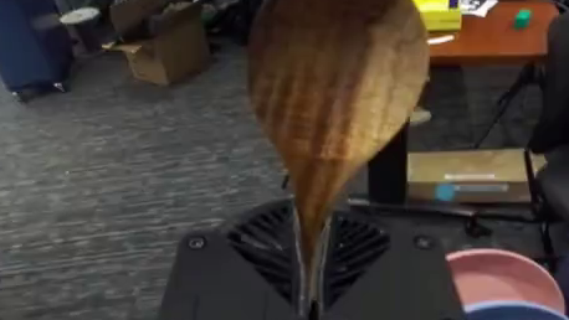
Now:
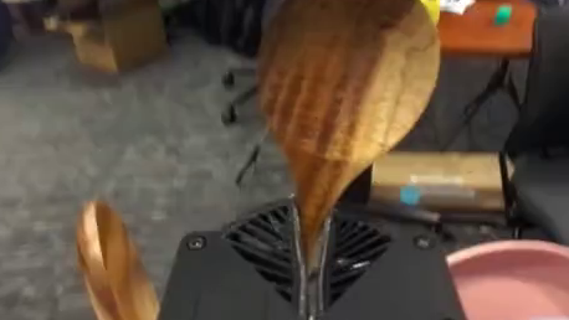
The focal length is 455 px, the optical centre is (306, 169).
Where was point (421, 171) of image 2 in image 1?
[455, 168]
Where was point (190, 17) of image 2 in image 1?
[230, 28]
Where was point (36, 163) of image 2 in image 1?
[105, 176]
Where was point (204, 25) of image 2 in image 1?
[243, 34]
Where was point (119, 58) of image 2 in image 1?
[169, 72]
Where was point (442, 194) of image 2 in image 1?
[476, 189]
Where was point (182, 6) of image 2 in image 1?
[222, 18]
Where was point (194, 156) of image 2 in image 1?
[242, 163]
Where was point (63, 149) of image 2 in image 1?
[127, 162]
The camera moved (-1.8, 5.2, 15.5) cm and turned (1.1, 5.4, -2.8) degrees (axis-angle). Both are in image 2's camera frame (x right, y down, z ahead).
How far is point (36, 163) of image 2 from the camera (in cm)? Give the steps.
In image 1: (105, 176)
Lens distortion: small
With the camera's turn undone = (105, 176) rotated by (-1.1, -5.4, 2.8) degrees = (51, 174)
Parallax in x = 51 - 36 = 15 px
Pixels from centre = 51 - 306 = -255 px
Depth = (focal length × move right - pixels from centre × move ahead) / parallax = (455 × (-1.8) - (-255) × 15.5) / 15 = (-819 - (-3952.5)) / 15 = 3133.5 / 15 = 208.9 cm
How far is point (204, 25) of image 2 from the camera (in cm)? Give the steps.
In image 1: (243, 34)
Lens distortion: small
With the camera's turn undone = (243, 34) rotated by (-1.1, -5.4, 2.8) degrees = (206, 37)
Parallax in y = 37 - 25 = 12 px
Pixels from centre = 37 - 169 = -132 px
Depth = (focal length × move down - pixels from centre × move ahead) / parallax = (455 × 5.2 - (-132) × 15.5) / 12 = (2366 - (-2046)) / 12 = 4412 / 12 = 367.7 cm
